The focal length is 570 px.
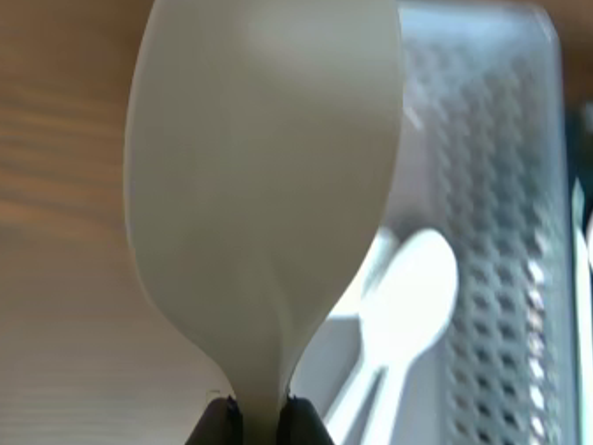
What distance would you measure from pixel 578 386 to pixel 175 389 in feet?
0.614

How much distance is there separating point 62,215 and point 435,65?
0.206m

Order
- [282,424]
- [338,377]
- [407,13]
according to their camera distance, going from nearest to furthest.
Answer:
[282,424]
[407,13]
[338,377]

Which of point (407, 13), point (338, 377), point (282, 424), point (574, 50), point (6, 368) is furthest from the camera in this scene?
point (574, 50)

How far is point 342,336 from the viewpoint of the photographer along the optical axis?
31.5 cm

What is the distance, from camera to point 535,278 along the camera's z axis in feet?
0.881

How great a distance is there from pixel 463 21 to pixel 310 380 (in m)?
0.191

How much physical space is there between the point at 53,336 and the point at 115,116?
0.118 metres

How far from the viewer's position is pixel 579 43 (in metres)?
0.384

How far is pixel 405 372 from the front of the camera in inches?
12.62

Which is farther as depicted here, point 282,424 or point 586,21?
point 586,21

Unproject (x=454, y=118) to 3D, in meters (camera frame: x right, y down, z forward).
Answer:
(0.090, -0.059, 0.334)

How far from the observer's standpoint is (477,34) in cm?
26.2

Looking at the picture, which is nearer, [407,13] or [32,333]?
[407,13]

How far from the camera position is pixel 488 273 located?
30.6cm

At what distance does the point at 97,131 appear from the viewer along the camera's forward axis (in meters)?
0.293

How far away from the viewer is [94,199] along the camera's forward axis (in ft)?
0.949

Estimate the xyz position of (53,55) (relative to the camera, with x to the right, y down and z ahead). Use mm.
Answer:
(-128, -88, 291)

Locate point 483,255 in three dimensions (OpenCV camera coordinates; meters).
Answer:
(0.098, 0.018, 0.311)

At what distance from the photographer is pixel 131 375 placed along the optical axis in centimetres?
28.5

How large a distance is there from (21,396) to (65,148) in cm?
12.6

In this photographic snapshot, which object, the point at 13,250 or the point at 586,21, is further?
the point at 586,21
